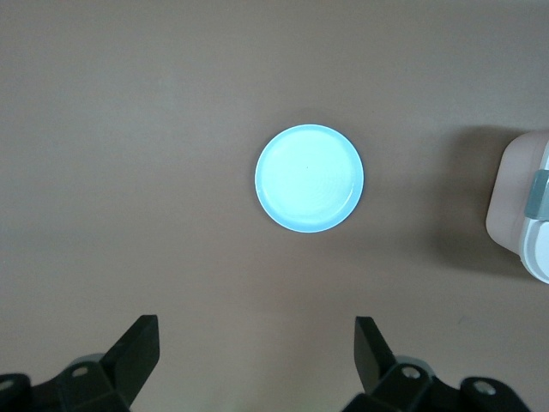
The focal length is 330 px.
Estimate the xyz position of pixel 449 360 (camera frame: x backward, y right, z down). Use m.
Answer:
(-0.639, 0.335, 0.291)

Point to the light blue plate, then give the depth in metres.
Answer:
(310, 177), 0.586 metres

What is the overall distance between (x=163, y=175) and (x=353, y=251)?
37.4 cm

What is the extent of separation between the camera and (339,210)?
23.19 inches

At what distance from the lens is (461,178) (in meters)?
0.581

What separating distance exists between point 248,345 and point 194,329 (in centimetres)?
11.1

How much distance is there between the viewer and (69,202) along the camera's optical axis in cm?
61.8

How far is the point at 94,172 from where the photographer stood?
0.606 meters

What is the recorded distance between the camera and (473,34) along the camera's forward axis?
54.2 cm

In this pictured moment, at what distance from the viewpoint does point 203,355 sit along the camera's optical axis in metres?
0.659

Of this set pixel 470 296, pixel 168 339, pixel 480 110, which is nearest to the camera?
pixel 480 110

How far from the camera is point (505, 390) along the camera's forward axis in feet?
0.312

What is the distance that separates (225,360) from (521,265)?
1.929 feet

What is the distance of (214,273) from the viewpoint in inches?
24.78

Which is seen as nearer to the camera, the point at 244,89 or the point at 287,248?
the point at 244,89

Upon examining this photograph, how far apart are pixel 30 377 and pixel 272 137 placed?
696 mm

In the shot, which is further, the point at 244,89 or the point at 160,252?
the point at 160,252

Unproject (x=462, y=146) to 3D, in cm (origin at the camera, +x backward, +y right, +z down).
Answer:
(-57.1, 32.1, -11.0)
